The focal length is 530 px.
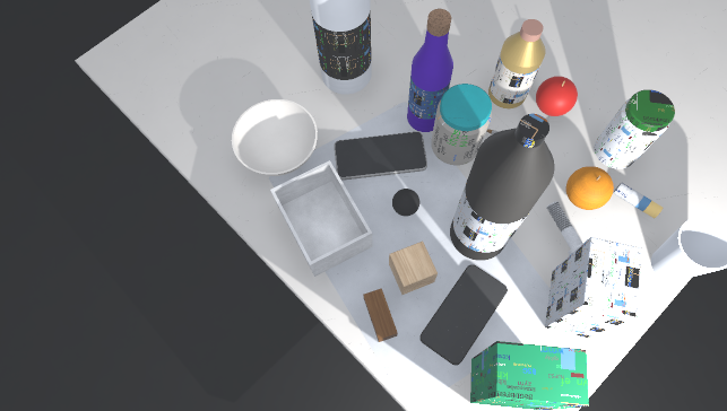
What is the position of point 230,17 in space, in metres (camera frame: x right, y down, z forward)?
(-0.248, -0.349, 0.993)

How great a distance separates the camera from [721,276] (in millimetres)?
1448

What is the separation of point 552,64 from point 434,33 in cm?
33.8

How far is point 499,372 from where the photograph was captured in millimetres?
569

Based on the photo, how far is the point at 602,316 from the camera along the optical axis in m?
0.637

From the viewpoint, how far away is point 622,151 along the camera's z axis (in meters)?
0.800

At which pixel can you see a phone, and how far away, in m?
(380,155), 0.862 m

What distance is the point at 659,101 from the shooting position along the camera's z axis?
2.457 feet

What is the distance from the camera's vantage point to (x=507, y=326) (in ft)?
2.483

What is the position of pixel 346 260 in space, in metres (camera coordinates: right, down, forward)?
(-0.026, 0.084, 0.802)

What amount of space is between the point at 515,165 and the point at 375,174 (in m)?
0.324

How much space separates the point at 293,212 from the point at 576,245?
0.431 meters

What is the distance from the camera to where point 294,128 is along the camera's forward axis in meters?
0.887

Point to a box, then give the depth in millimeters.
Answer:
(529, 376), 566 millimeters

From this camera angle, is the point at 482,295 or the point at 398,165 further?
the point at 398,165

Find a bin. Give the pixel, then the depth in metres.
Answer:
(322, 218), 0.827 metres

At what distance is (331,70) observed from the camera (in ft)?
2.846

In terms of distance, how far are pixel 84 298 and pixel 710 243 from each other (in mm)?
1484

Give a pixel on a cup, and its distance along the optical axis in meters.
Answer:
(699, 245), 0.753 meters
